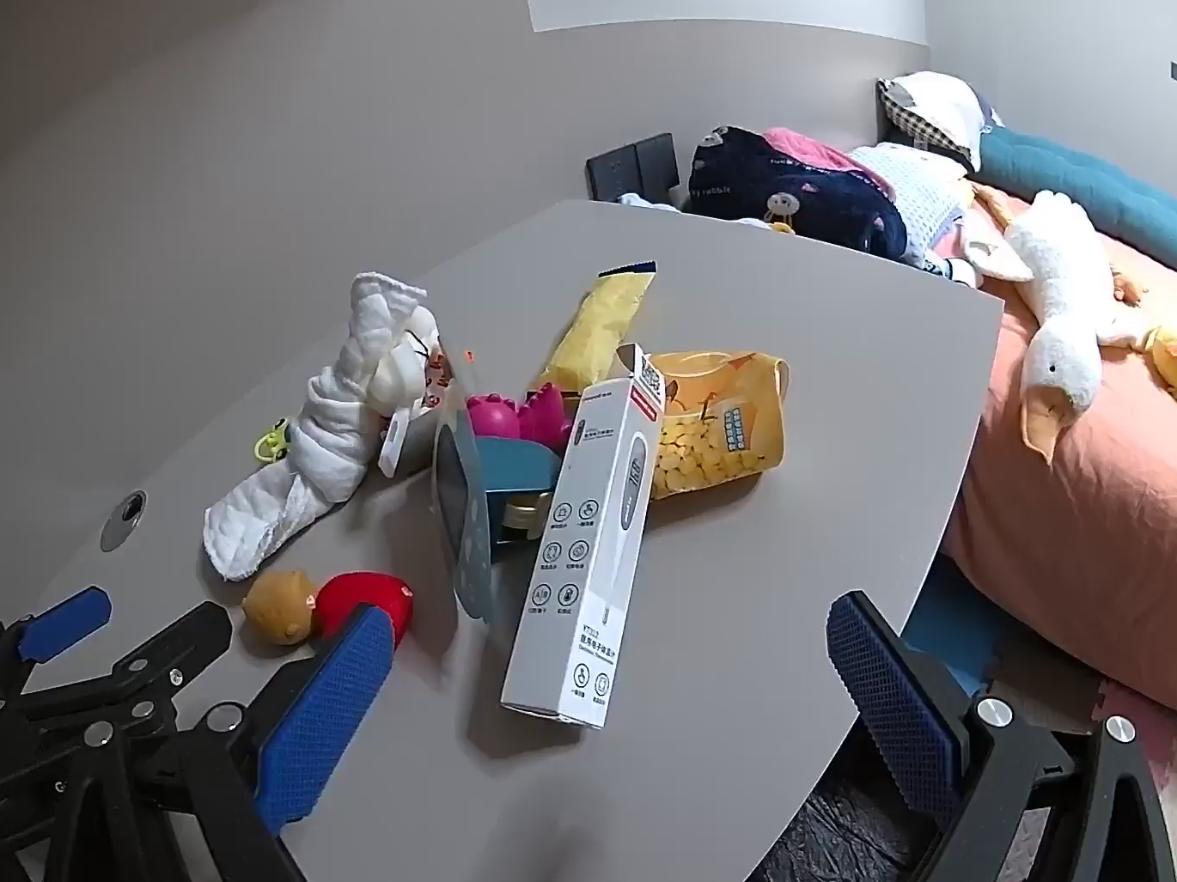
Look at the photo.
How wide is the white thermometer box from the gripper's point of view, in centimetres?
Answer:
3.6 cm
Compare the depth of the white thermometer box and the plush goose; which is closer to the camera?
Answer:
The white thermometer box
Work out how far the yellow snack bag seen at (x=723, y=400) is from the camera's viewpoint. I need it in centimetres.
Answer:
22.9 cm
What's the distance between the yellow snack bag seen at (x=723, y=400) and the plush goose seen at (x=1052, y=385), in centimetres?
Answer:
65.8 cm
